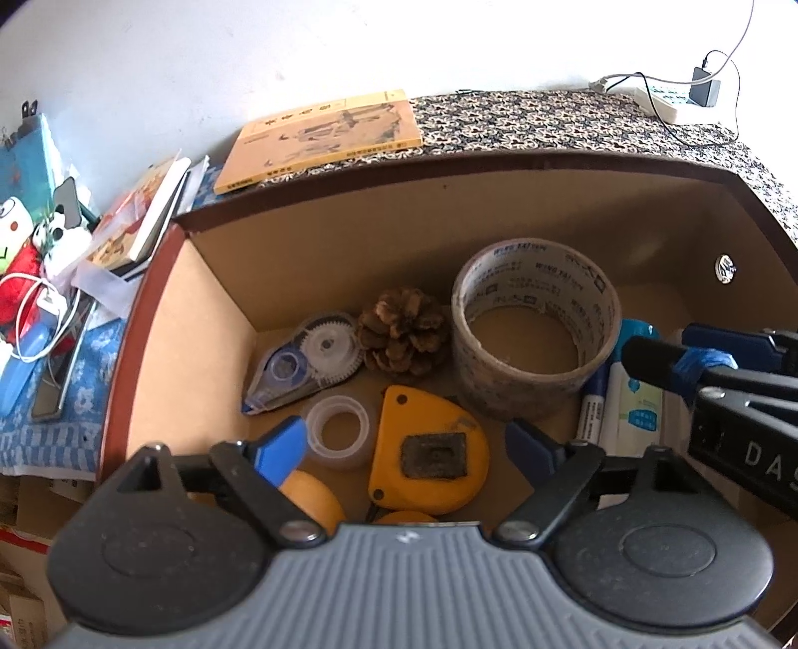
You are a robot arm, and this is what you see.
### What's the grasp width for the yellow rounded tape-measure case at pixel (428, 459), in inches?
2.2

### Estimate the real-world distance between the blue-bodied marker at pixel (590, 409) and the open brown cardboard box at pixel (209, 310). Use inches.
8.2

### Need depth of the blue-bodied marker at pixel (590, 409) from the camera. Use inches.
7.1

